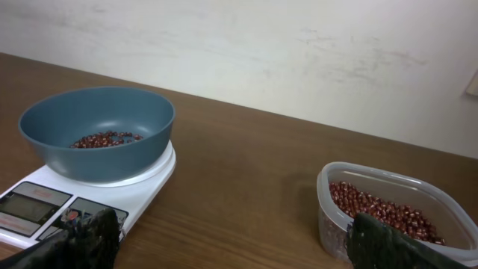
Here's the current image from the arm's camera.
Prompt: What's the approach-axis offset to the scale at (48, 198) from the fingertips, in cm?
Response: 14.6 centimetres or so.

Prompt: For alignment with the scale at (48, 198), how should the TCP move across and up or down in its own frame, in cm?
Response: The gripper should go 21.6 centimetres to the left and 11.0 centimetres down.

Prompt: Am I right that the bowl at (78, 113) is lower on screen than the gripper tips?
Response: No.

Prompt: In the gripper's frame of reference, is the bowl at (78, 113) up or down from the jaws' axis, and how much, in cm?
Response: The gripper's vertical error to the bowl at (78, 113), expressed in its own frame, is 4.5 centimetres down.

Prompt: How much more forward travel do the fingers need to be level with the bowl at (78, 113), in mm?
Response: 253 millimetres.

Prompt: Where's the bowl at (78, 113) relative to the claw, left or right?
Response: My answer: left.

